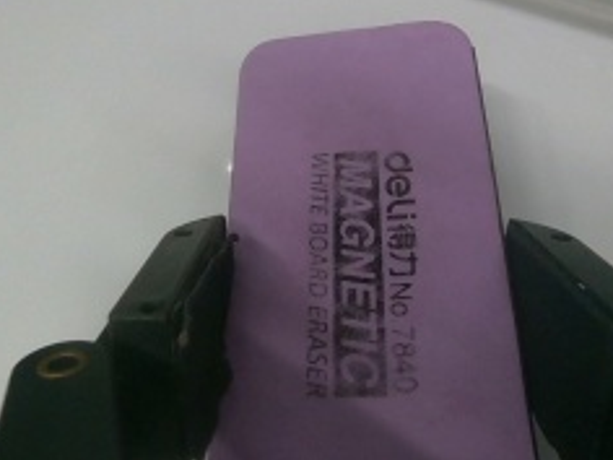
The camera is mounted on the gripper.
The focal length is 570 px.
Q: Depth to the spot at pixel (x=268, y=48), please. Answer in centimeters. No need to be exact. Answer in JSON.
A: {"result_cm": 11}
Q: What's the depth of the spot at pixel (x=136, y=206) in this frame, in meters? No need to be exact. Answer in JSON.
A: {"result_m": 0.15}
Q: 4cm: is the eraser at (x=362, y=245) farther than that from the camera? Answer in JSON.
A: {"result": true}
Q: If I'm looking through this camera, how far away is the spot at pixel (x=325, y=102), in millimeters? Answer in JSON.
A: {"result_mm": 101}
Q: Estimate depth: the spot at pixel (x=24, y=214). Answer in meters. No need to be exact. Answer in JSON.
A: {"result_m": 0.15}
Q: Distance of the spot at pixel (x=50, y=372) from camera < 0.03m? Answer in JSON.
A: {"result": false}
